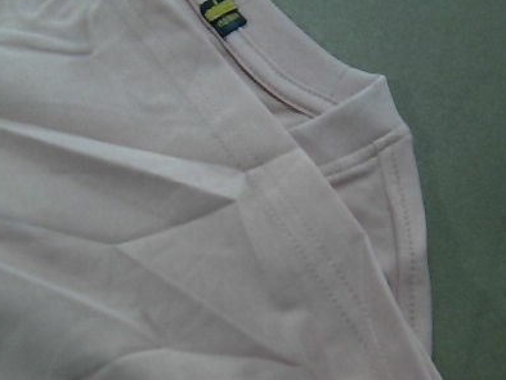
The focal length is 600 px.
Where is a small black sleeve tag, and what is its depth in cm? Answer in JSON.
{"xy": [219, 8], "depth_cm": 24.8}
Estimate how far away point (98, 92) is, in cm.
24.2
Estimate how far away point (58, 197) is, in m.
0.23
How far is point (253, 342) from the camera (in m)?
0.20
